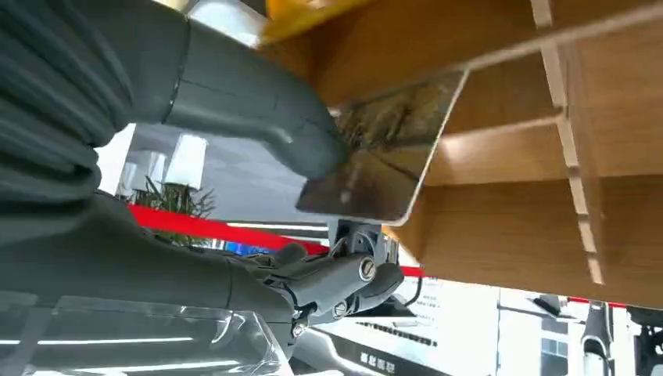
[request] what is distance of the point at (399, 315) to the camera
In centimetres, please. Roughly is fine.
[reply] 123
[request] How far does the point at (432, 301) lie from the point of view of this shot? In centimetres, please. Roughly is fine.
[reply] 483
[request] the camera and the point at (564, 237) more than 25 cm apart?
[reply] no
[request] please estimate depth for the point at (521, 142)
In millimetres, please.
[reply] 182
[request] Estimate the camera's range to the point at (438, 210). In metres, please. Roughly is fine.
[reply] 0.24
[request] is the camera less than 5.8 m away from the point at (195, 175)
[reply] yes
